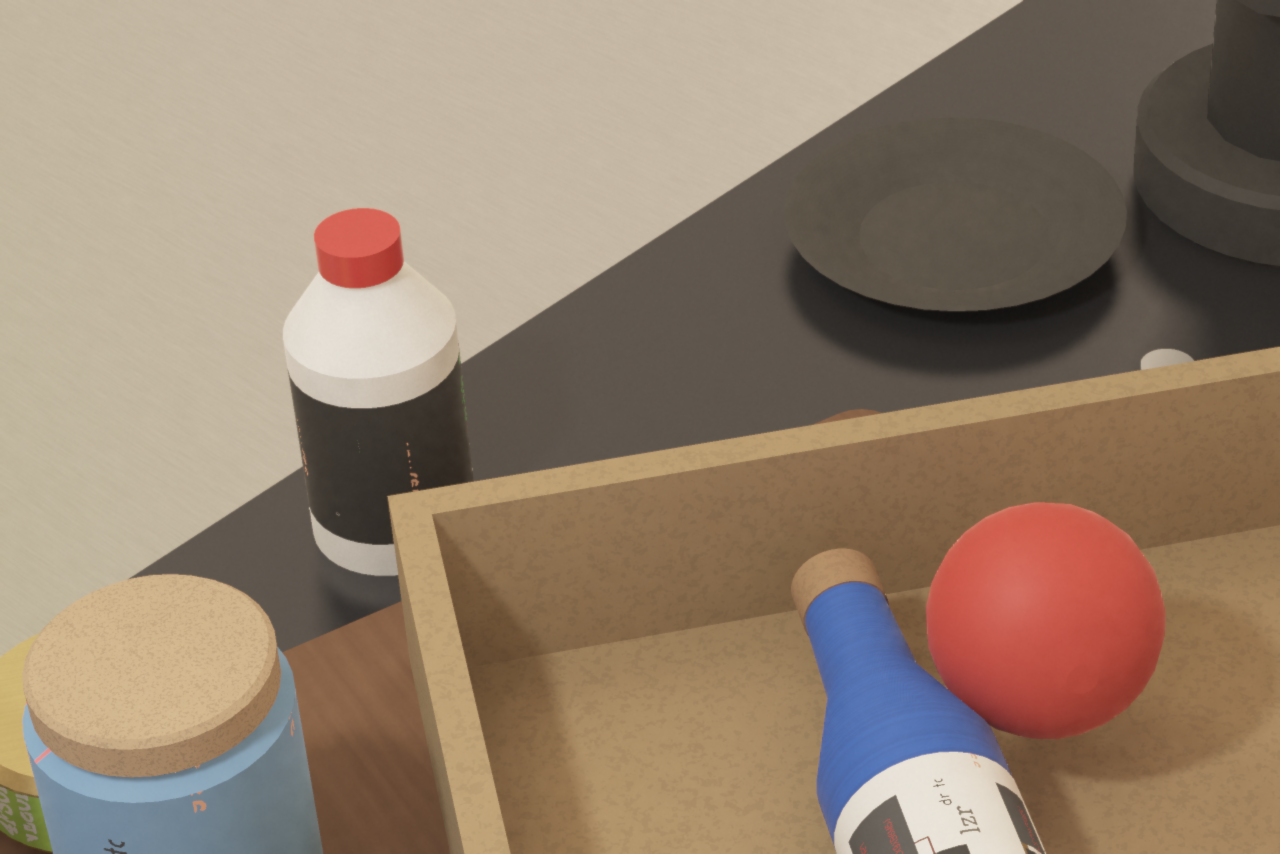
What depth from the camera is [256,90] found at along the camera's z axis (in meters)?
2.864

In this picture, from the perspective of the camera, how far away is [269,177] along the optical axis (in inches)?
107.88

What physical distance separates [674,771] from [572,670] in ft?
0.202

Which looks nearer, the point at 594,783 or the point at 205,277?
the point at 594,783

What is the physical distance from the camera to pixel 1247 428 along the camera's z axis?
1.013 m

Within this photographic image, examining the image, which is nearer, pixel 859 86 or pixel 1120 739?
pixel 1120 739

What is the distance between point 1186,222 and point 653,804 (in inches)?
15.01

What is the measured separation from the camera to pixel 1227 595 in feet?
3.337

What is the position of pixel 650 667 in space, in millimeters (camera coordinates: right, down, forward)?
(4, 84, 1003)

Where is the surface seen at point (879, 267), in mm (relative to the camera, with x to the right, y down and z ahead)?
(98, -65, 1180)

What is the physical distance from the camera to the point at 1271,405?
100.8 centimetres

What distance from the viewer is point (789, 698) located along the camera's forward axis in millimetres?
987

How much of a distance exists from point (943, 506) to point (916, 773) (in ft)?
0.506

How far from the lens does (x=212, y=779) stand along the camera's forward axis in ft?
2.684

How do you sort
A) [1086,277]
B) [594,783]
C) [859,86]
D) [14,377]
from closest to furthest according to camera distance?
1. [594,783]
2. [1086,277]
3. [14,377]
4. [859,86]

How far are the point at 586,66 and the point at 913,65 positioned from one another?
32.4cm

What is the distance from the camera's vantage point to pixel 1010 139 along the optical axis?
1.231 meters
